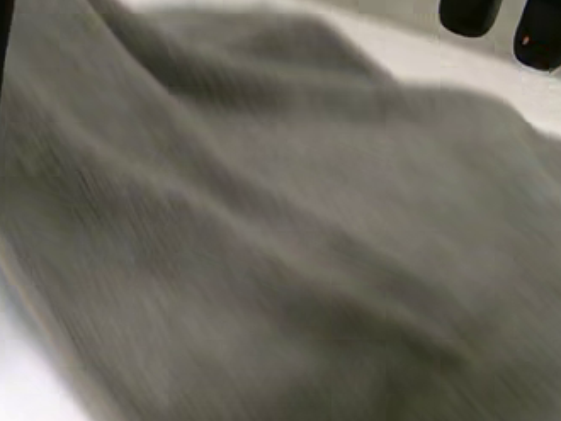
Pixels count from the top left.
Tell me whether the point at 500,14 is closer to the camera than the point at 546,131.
No
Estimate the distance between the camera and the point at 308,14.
77.3 centimetres
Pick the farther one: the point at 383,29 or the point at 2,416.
The point at 383,29
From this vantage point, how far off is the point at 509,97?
60.0 centimetres
